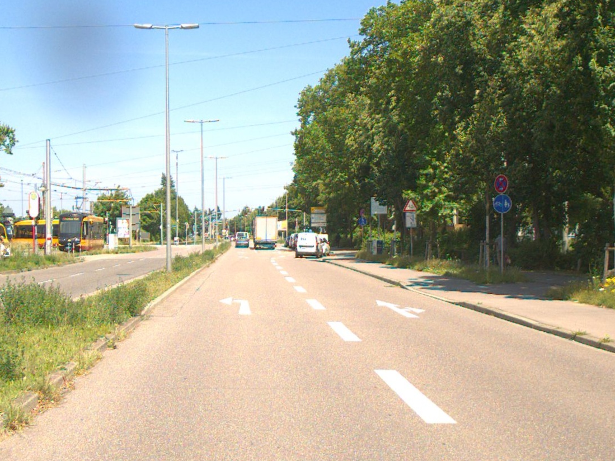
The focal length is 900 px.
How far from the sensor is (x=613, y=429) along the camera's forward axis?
7470 mm

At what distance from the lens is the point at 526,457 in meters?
6.44

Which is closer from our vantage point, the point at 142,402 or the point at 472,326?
the point at 142,402

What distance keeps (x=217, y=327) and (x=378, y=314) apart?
14.5 feet

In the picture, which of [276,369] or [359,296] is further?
[359,296]

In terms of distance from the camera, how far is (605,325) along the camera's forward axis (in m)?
15.6

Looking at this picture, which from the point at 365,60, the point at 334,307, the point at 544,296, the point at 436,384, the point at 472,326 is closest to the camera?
the point at 436,384

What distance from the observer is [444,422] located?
7580 millimetres

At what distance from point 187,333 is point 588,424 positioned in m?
7.99

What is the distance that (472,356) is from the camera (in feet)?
39.4

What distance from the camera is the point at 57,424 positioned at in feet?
23.8

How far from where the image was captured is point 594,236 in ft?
116

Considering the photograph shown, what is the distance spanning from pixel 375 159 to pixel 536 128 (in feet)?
96.5

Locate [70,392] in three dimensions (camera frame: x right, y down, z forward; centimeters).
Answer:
(-231, 151, 869)

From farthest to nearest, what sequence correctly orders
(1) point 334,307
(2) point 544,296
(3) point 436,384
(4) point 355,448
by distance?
(2) point 544,296, (1) point 334,307, (3) point 436,384, (4) point 355,448

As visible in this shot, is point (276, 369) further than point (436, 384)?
Yes

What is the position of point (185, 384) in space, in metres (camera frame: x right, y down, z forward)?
(-1.26, 1.52, 9.28)

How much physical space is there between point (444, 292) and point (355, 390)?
1729 cm

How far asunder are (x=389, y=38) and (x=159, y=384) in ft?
149

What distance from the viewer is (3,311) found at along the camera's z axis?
43.7 feet

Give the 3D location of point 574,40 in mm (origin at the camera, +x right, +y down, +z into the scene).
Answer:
(8549, -5818, 29724)

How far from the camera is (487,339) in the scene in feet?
46.2

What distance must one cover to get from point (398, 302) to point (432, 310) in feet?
6.02
